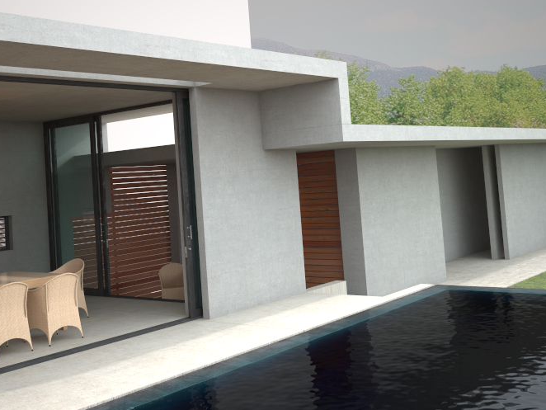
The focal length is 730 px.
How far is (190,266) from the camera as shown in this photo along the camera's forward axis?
1037cm

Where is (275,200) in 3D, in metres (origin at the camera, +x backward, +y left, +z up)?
(-11.60, -0.04, 0.08)

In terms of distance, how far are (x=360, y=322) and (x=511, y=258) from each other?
432 inches

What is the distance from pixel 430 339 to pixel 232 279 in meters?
3.38

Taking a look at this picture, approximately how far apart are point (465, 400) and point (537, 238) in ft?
51.8

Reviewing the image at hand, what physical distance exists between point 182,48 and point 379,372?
396 centimetres

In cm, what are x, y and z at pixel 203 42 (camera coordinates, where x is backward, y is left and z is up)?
(-821, 80, 186)

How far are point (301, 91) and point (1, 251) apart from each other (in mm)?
6313

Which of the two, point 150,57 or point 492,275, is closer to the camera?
point 150,57

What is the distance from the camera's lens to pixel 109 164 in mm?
13705

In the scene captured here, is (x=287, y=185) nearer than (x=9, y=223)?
Yes

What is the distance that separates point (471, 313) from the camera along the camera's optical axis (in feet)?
31.6

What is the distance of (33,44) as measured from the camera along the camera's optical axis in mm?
6511

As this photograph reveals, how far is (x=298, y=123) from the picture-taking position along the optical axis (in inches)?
430

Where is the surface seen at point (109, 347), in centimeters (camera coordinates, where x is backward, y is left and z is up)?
(-899, 198, -171)

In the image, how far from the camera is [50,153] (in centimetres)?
1375

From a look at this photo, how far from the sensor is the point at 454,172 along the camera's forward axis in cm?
2025

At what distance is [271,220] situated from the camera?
11498 mm

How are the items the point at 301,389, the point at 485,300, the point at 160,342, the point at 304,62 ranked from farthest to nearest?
the point at 485,300, the point at 304,62, the point at 160,342, the point at 301,389

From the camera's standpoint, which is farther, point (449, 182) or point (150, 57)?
point (449, 182)

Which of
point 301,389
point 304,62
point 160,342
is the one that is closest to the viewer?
point 301,389

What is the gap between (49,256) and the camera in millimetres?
13896

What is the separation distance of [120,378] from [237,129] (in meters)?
4.54
